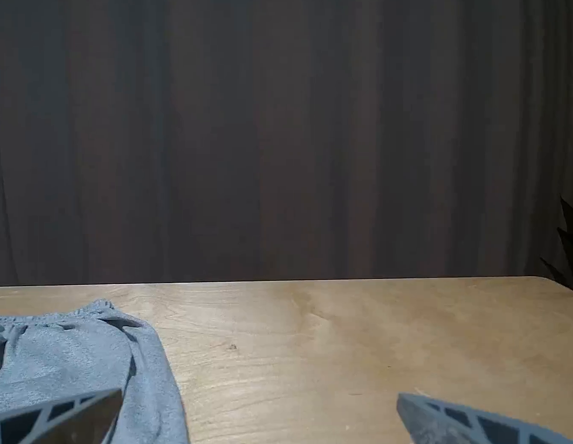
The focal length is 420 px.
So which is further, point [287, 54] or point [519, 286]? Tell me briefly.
Point [287, 54] is more distant.

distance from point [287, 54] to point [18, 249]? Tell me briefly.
Around 91.5 centimetres.

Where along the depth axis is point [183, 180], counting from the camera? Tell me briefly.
Close to 112.9 centimetres.

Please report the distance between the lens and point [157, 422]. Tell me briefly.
It's 22.4 centimetres away.

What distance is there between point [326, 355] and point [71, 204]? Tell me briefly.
They're about 101.2 centimetres apart.

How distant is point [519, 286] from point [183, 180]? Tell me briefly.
My estimate is 86.8 centimetres.

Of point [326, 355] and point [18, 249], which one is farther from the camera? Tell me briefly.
Point [18, 249], I'd say.

